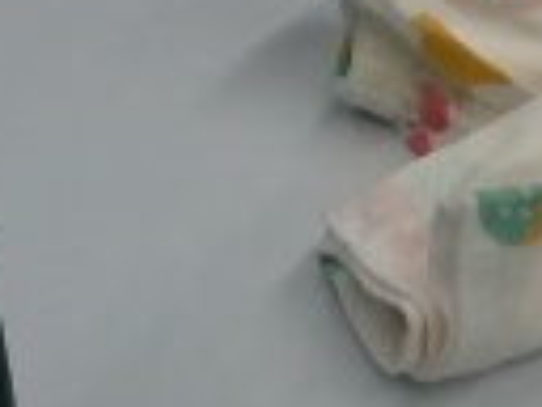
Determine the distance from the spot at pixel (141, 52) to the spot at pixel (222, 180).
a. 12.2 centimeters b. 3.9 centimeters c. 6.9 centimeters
c
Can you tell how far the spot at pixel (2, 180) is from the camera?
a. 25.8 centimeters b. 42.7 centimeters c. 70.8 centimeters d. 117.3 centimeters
a
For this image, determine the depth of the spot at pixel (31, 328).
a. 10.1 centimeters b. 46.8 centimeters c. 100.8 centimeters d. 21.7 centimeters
d
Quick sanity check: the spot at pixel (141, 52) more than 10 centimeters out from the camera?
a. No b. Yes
b
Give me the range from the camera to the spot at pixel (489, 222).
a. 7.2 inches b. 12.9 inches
a
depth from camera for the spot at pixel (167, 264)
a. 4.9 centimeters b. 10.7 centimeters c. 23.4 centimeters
c
